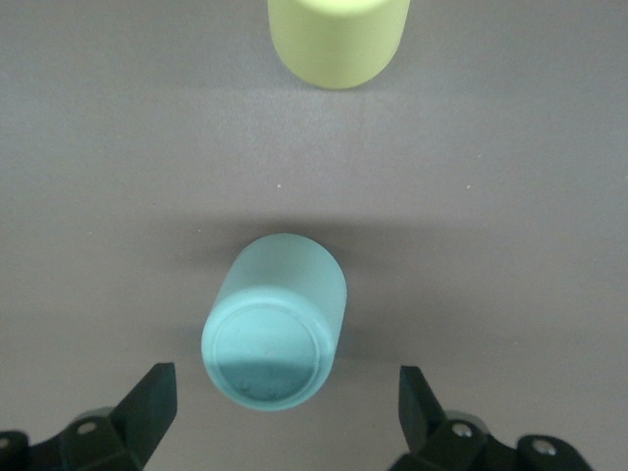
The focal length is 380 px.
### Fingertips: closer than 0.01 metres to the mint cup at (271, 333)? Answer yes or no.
no

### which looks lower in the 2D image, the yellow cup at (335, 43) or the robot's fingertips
In the 2D image, the robot's fingertips appear lower than the yellow cup at (335, 43).

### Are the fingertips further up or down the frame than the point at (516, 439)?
The fingertips are further up in the frame.

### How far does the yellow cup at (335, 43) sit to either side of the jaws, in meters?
0.019 metres right, approximately.

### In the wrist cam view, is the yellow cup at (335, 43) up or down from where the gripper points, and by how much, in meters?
Nudge it 0.144 metres up.

